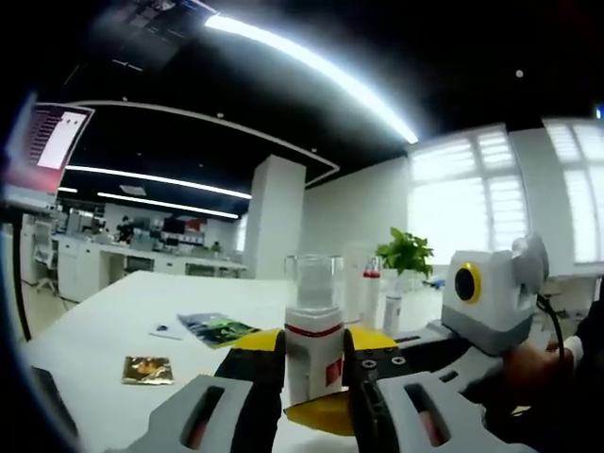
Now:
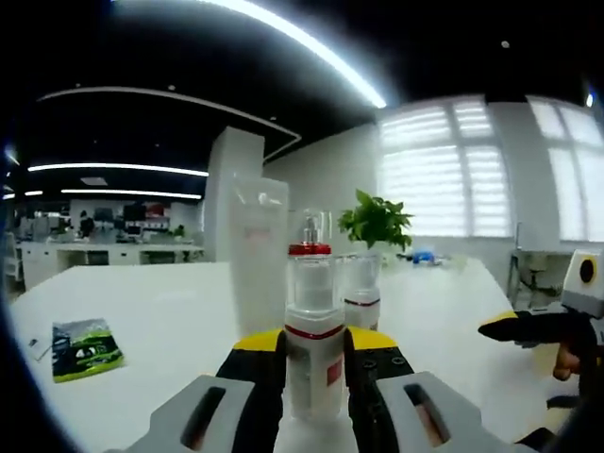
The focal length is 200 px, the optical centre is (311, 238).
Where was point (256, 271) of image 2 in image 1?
[354, 281]
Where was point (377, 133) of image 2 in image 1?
[408, 166]
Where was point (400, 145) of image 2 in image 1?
[429, 178]
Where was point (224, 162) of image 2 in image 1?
[267, 187]
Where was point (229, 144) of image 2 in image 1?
[273, 171]
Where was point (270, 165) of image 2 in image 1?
[310, 192]
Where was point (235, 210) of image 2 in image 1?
[348, 257]
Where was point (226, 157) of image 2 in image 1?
[269, 182]
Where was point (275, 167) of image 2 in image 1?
[314, 194]
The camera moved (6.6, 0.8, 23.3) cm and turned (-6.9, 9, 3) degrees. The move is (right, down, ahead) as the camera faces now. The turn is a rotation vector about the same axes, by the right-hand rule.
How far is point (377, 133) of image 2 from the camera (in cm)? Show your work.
In image 1: (408, 166)
Lens distortion: too large to triangulate
Depth: about 234.3 cm
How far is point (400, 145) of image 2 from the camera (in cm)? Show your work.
In image 1: (429, 178)
Lens distortion: too large to triangulate
Depth: about 215.4 cm
